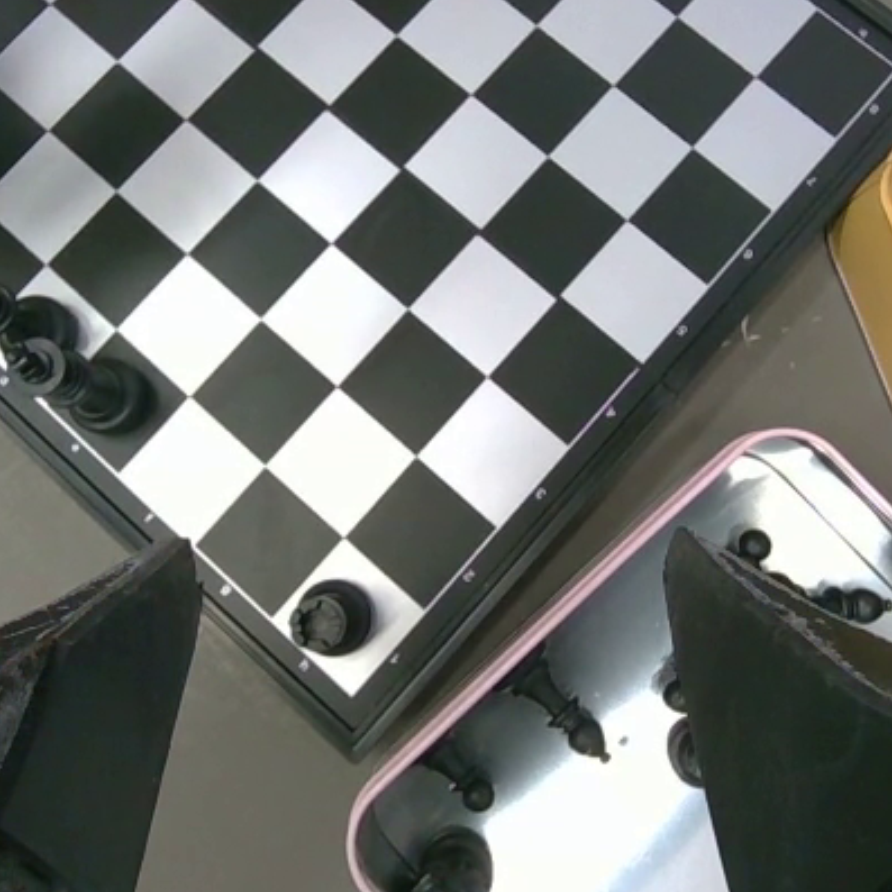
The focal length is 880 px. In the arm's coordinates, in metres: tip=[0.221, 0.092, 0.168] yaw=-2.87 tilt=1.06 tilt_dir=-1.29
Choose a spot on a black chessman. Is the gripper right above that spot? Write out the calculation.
Black chessman: at (104, 396)
Spot straight below the gripper: (446, 580)
Error right in the image ≈ -0.108 m
Error up in the image ≈ 0.055 m
Image right, in the arm's axes = (cos(yaw), sin(yaw)) = (cos(-2.87), sin(-2.87)) = (-0.963, -0.268)
Image up, in the arm's axes = (-sin(yaw), cos(yaw)) = (0.268, -0.963)
Move = error right × image right + error up × image up = -0.108 × (-0.963, -0.268) + 0.055 × (0.268, -0.963) = (0.119, -0.024) m
New position = tip + move = (0.221, 0.092) + (0.119, -0.024) = (0.340, 0.068) m
Distance to move = √(0.119² + (-0.024)²) = 0.121 m
Lined up (within 0.02 m)? 0.121 ≥ 0.02, so no
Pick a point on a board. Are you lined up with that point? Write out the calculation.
Board: at (419, 178)
Spot straight below the gripper: (446, 580)
Error right in the image ≈ -0.011 m
Error up in the image ≈ 0.137 m
Image right, in the arm's axes = (cos(yaw), sin(yaw)) = (cos(-2.87), sin(-2.87)) = (-0.963, -0.268)
Image up, in the arm's axes = (-sin(yaw), cos(yaw)) = (0.268, -0.963)
Move = error right × image right + error up × image up = -0.011 × (-0.963, -0.268) + 0.137 × (0.268, -0.963) = (0.047, -0.129) m
New position = tip + move = (0.221, 0.092) + (0.047, -0.129) = (0.268, -0.037) m
Distance to move = √(0.047² + (-0.129)²) = 0.137 m
Lined up (within 0.02 m)? 0.137 ≥ 0.02, so no
